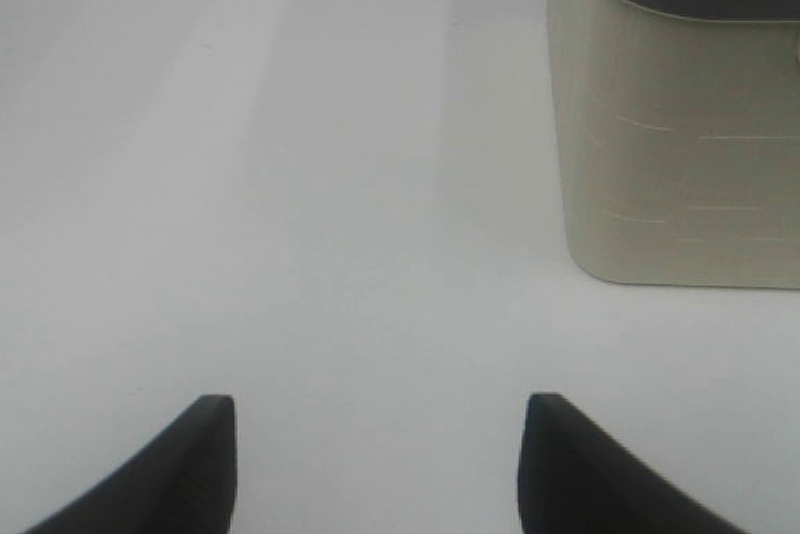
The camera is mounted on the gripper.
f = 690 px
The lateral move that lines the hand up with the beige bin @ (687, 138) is 0.151 m to the right.
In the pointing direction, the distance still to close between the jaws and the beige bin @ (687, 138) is 0.223 m.
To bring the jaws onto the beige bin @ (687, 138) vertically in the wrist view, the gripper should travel 0.011 m up.
